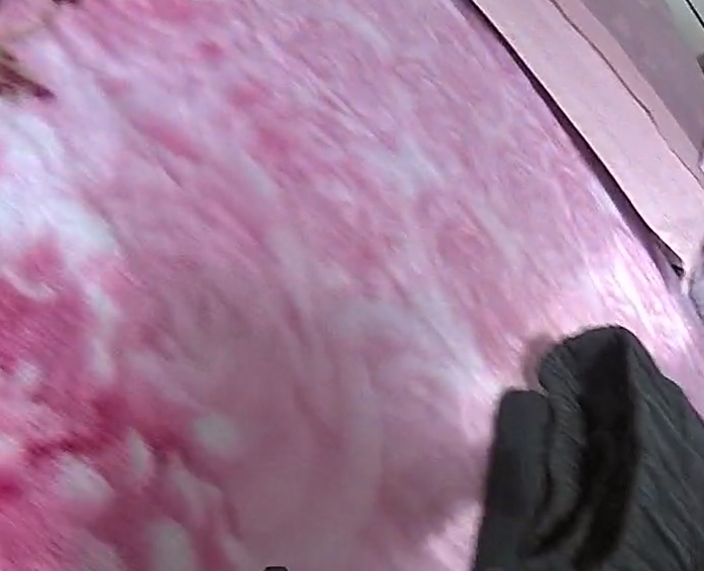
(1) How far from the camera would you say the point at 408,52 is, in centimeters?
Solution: I'd say 54.5 cm.
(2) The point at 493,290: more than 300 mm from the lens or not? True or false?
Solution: true
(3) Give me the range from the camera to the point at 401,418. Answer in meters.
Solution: Estimated at 0.283 m.
